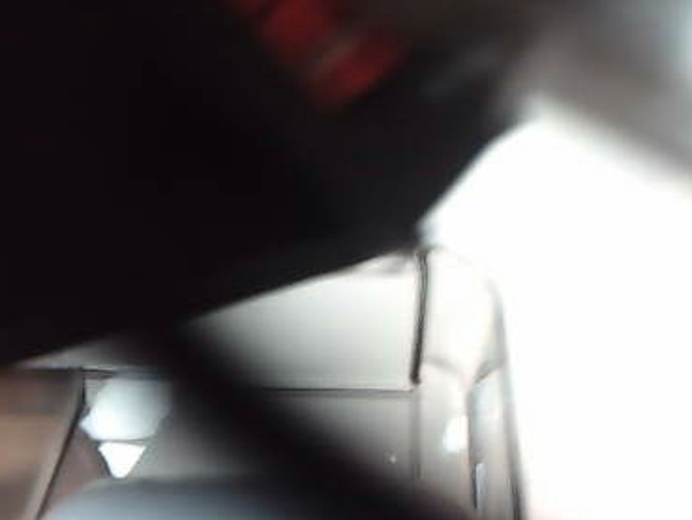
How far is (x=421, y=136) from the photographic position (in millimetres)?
69

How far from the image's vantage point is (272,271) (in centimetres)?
8.1

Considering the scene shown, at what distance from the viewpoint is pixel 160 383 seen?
216mm

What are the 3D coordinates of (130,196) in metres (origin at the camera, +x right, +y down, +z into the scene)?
(-0.019, -0.006, 0.077)

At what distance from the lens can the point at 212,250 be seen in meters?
0.079

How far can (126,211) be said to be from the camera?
77mm

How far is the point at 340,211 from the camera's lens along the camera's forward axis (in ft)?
0.266

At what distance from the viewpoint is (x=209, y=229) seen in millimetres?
79

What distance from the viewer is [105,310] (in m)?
0.081

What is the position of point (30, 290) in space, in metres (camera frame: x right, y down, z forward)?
(-0.029, 0.003, 0.079)

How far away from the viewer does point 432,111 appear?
6.8 centimetres

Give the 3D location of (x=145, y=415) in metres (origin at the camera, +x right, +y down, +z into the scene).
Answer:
(-0.050, 0.039, 0.213)
